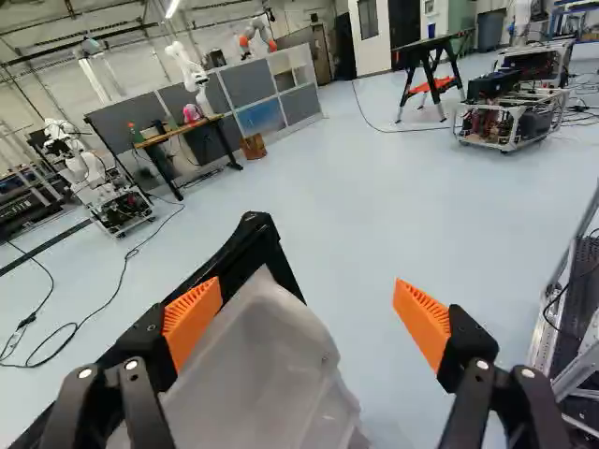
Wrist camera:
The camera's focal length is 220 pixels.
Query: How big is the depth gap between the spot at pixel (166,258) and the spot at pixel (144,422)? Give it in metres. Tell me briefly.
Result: Approximately 1.72 m.
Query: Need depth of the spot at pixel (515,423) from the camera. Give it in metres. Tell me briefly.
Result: That's 0.10 m.
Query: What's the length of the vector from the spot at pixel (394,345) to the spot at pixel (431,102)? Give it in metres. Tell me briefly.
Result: About 3.94 m.
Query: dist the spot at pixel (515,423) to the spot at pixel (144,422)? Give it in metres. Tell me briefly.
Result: Looks like 0.15 m.
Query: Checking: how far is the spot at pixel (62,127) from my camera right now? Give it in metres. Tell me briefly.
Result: Its depth is about 1.83 m.
